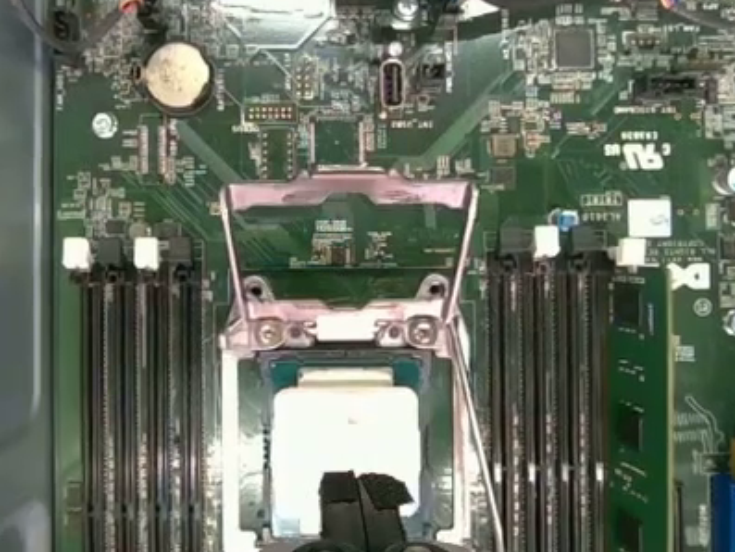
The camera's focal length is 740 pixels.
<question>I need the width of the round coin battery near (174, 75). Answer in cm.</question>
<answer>roughly 2.2 centimeters</answer>
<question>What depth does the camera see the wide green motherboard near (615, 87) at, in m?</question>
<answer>roughly 0.228 meters</answer>
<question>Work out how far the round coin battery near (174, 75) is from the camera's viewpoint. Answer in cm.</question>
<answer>roughly 22.4 centimeters</answer>
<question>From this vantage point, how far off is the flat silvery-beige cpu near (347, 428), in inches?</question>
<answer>roughly 8.6 inches</answer>
